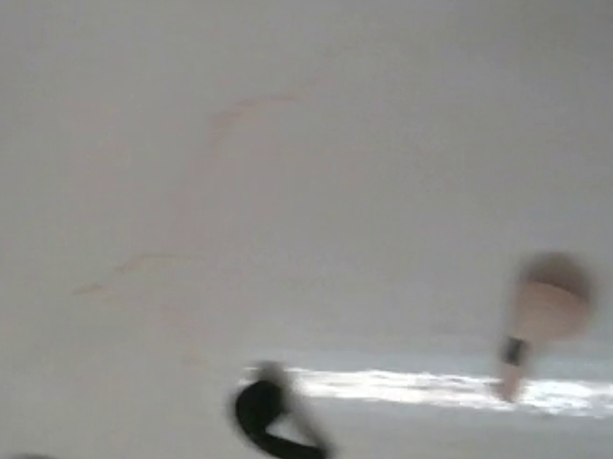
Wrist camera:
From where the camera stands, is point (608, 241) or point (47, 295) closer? point (608, 241)
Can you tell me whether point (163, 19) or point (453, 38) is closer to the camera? point (453, 38)
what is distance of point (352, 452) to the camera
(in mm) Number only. 207
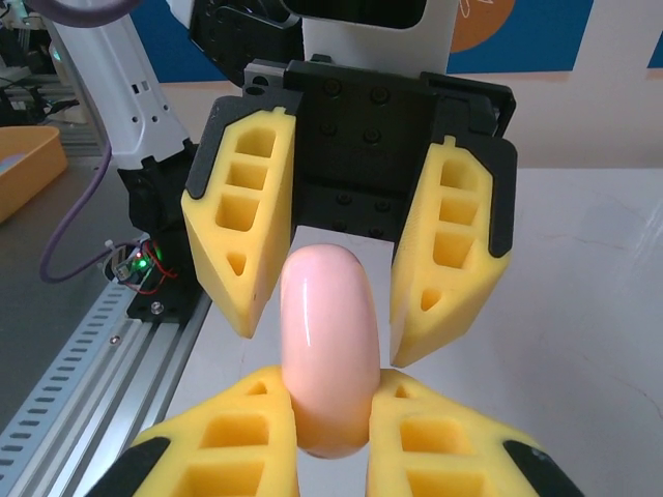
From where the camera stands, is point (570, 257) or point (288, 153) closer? point (288, 153)
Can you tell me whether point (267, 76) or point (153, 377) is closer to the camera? point (267, 76)
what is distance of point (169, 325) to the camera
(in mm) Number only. 433
